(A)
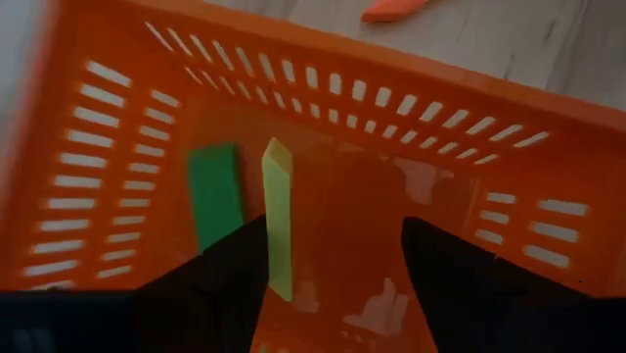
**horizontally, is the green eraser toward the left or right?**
Left

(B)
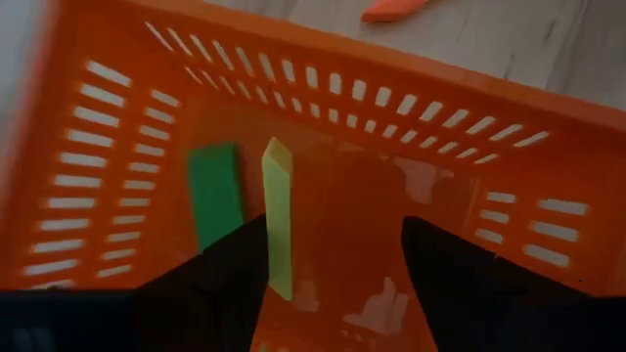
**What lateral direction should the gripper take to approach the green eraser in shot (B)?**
Left

